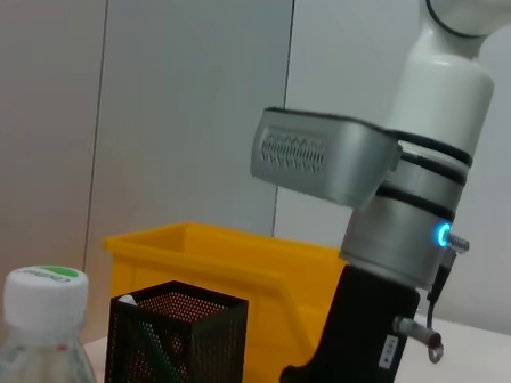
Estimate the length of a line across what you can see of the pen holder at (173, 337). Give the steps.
True size ≈ 9.8 cm
Edge pixels: (108, 332), (246, 332)
Apparent size = 246 - 108 = 138 px
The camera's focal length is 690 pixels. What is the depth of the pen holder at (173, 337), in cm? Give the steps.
Distance = focal length * true size / apparent size = 690 * 9.8 / 138 = 49.0 cm
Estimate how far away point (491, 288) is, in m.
0.897
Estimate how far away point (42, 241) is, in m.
0.638
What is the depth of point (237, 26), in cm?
90.1
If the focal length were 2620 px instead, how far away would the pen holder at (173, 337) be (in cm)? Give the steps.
Distance = focal length * true size / apparent size = 2620 * 9.8 / 138 = 186.1 cm
